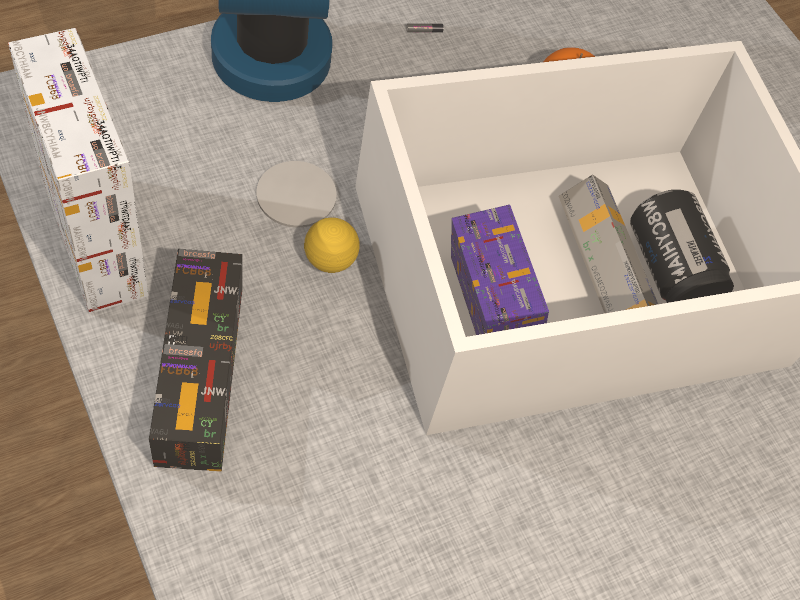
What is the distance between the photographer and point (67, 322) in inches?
41.93

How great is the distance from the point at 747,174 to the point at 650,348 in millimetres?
261

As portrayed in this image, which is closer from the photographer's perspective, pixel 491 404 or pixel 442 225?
pixel 491 404

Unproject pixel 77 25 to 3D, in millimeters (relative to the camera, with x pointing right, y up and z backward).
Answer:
(-736, 627, -2489)

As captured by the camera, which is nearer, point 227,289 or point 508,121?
point 227,289

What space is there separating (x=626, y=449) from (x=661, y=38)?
1.877 ft

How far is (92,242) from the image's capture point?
0.977 metres

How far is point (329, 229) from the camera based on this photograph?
1.091m

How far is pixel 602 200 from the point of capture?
1.150 metres

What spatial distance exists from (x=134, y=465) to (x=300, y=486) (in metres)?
0.153

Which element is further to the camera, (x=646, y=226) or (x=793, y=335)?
(x=646, y=226)

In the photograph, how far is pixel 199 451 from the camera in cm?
96.6

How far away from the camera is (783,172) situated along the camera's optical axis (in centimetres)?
108.0

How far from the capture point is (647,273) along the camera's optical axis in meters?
1.177

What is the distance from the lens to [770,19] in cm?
141.2

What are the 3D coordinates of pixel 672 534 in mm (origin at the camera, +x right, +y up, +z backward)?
(257, -222, -1030)

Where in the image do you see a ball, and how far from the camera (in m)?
(331,245), 1.087 m

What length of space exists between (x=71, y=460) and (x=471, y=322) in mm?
1106
